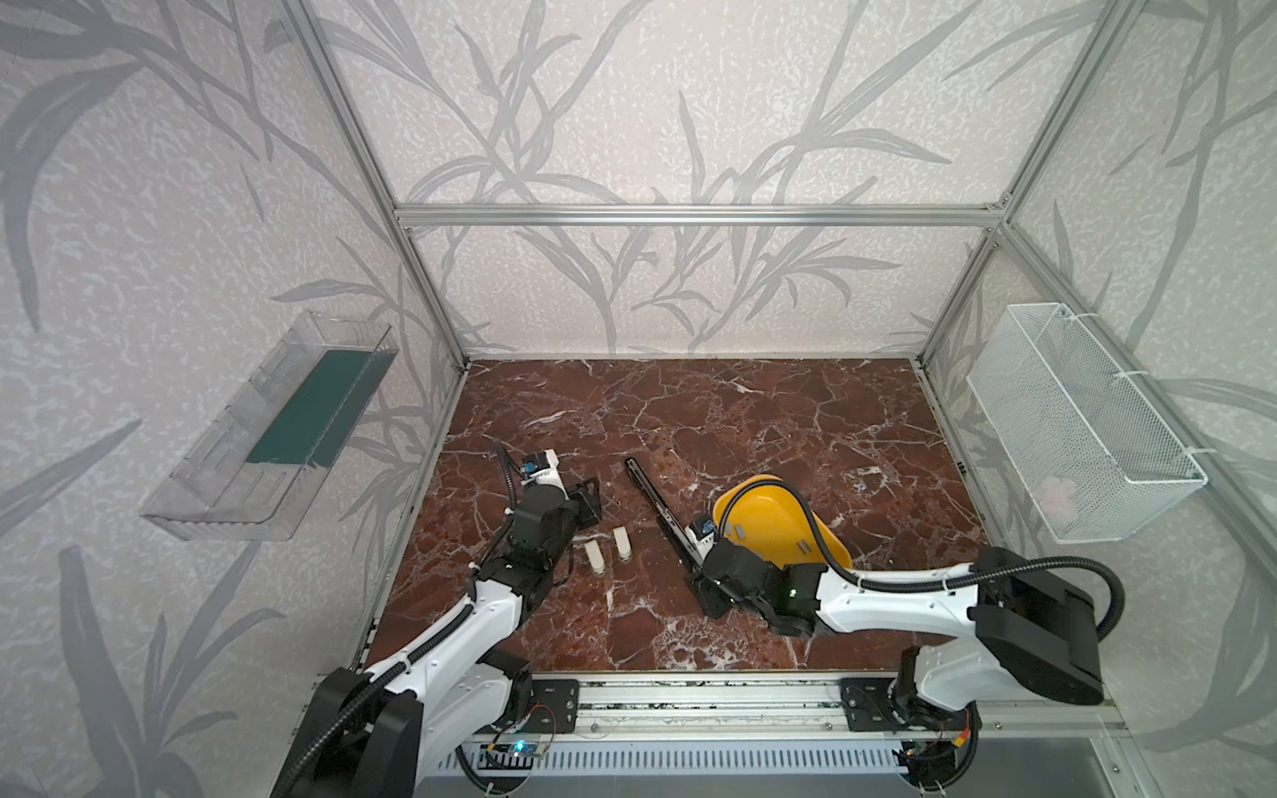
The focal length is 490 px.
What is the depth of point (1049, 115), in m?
0.837
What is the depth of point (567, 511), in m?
0.756
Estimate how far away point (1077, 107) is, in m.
0.802
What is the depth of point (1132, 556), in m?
0.731
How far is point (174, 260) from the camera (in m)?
0.558
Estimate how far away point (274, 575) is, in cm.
71.1
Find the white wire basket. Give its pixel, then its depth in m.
(1085, 472), 0.782 m
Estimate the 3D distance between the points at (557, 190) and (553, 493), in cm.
60.1
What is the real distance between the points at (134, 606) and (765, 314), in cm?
113.1
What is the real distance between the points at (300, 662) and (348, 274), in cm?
63.4
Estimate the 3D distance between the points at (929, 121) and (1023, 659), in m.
0.848
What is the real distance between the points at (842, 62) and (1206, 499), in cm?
78.9
